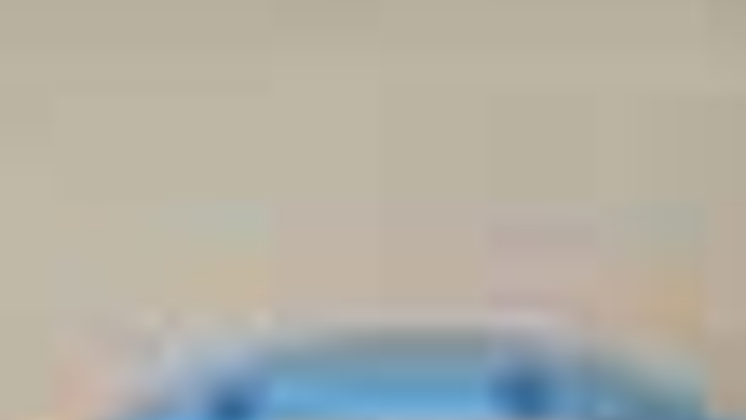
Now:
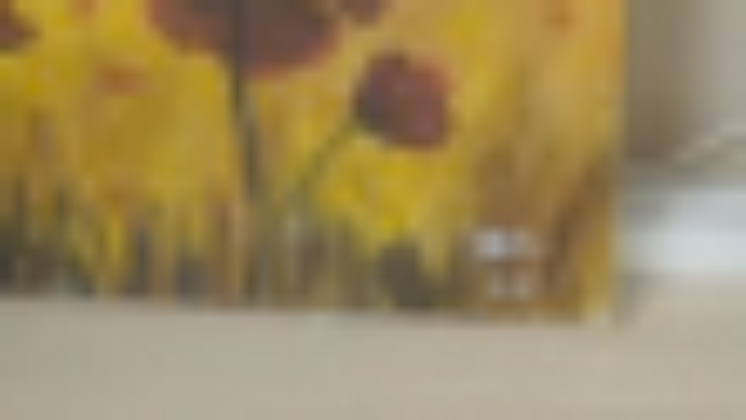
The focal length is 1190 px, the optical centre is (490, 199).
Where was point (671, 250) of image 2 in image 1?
out of view
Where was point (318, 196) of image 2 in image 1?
out of view
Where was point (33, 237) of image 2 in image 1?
out of view
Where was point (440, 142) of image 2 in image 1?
out of view
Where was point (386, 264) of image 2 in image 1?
out of view
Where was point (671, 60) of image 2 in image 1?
out of view
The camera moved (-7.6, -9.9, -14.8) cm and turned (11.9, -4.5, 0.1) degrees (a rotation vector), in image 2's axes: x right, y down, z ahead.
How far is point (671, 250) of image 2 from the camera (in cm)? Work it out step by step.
Same point in image 1: out of view, so can't triangulate
Depth ≈ 59.5 cm
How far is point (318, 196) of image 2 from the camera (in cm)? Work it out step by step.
Same point in image 1: out of view, so can't triangulate
Depth ≈ 54.3 cm
